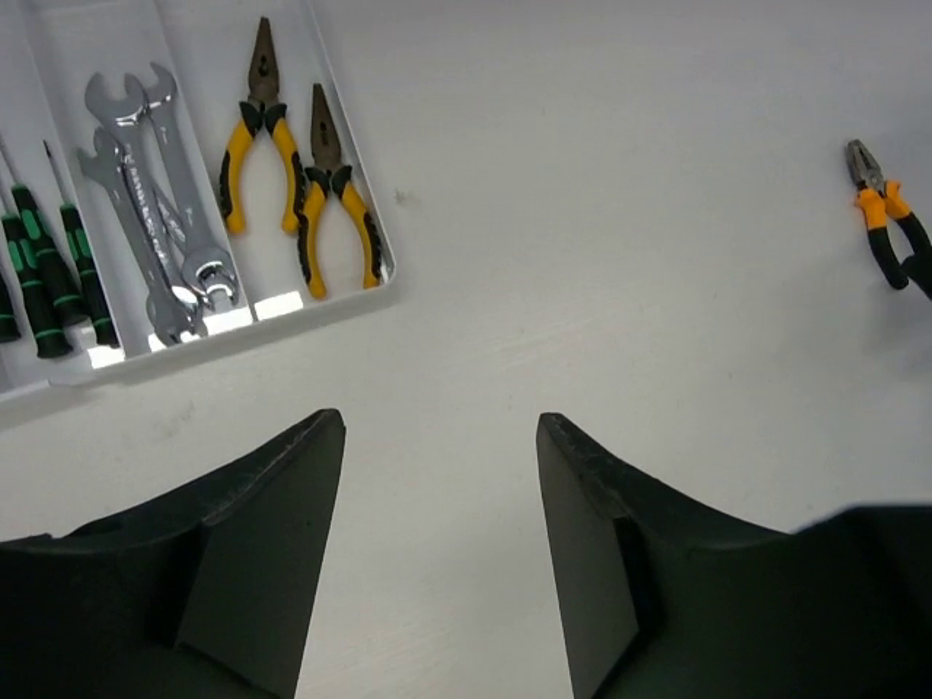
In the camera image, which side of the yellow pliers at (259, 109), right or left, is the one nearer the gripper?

Right

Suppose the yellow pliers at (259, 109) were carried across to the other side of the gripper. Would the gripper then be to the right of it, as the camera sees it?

No

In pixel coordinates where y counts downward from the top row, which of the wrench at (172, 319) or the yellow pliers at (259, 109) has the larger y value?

The wrench

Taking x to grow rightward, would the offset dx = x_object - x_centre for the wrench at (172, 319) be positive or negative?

Negative

